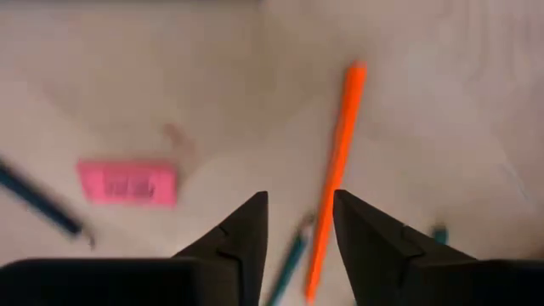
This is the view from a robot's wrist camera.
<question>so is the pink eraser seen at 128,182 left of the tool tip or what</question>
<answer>yes</answer>
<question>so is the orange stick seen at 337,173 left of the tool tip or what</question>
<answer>no</answer>
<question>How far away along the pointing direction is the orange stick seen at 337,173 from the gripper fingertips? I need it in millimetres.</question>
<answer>Approximately 45 mm.</answer>
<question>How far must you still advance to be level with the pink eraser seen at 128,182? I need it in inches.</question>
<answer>1.5 in ahead.</answer>
